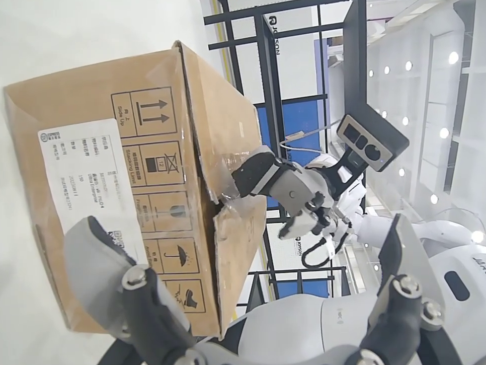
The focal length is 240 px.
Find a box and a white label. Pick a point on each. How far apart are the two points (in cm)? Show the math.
Box: at (139, 144), depth ≈ 17.8 cm
White label: at (85, 166), depth ≈ 18.4 cm
Gap across the image ≈ 5.0 cm
Depth gap = 18.4 - 17.8 = 0.6 cm
Straight-line distance = √(gap across the image² + depth gap²) = √(5.0² + 0.6²) = 5.0 cm
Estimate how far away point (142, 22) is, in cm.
37.3
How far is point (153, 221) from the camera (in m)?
0.19
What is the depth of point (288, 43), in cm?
254.7
